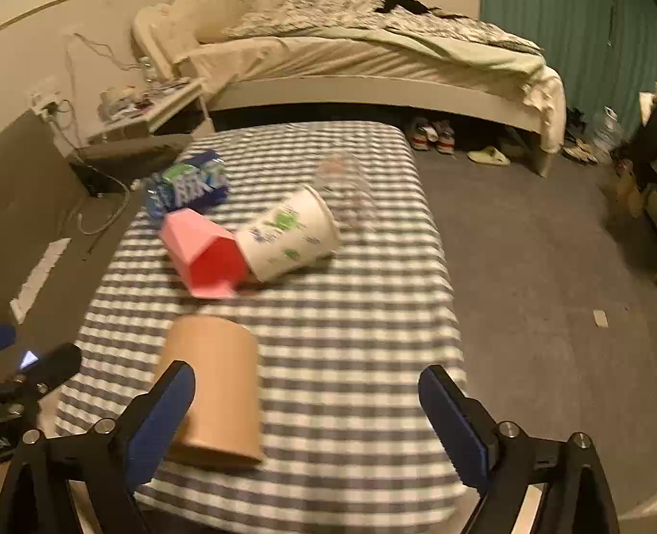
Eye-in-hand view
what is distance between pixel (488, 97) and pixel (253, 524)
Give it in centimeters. roughly 154.3 cm
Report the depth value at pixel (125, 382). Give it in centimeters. roughly 21.4 cm
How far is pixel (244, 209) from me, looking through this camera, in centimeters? roughly 35.3 cm
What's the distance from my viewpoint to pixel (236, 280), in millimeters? roughly 280 mm
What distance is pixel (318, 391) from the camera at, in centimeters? roughly 21.4 cm
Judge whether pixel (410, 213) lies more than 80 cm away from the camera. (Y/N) N
